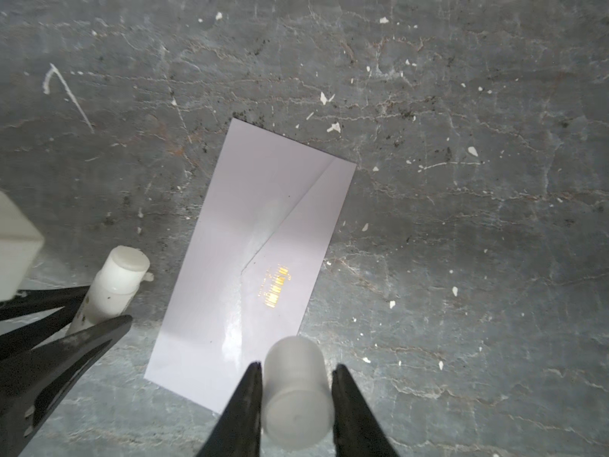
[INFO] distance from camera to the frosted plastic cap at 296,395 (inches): 3
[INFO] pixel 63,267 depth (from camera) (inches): 9
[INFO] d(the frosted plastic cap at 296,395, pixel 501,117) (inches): 10
